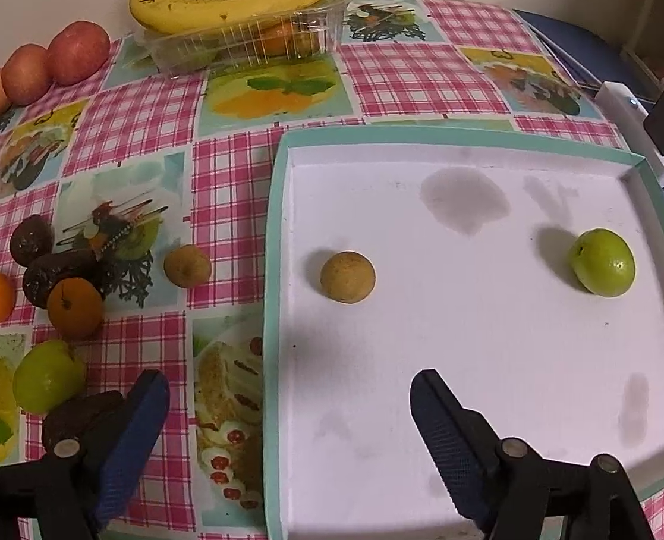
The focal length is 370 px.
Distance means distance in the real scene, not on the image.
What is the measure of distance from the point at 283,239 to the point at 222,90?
0.17 m

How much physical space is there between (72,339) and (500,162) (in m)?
0.29

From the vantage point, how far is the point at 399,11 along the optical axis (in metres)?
0.33

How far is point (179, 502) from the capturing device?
147 millimetres

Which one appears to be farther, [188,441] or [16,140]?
[16,140]

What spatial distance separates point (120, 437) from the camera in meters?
0.07

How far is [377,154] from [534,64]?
9.99 inches

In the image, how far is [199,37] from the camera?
0.767 ft

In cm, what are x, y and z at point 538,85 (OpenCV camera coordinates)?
(19.9, -17.0, 27.0)

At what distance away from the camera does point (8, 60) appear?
25.1 centimetres

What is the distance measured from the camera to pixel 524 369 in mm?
173

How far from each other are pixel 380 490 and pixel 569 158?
0.811ft

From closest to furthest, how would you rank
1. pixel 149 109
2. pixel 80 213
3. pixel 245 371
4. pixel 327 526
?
pixel 327 526 → pixel 245 371 → pixel 80 213 → pixel 149 109

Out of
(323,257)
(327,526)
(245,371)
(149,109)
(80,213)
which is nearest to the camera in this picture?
(327,526)

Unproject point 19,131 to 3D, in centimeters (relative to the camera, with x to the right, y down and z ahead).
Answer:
(-33.6, -15.8, 26.9)

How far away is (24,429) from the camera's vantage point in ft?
0.51

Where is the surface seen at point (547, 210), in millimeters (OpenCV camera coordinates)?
(146, -40, 214)

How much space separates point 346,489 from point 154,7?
35.7cm

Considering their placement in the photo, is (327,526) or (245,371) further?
(245,371)

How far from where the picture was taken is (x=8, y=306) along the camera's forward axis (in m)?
0.18

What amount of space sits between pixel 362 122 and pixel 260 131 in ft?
0.23

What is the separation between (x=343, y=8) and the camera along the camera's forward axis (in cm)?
24.1

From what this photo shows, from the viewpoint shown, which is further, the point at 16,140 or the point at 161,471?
the point at 16,140
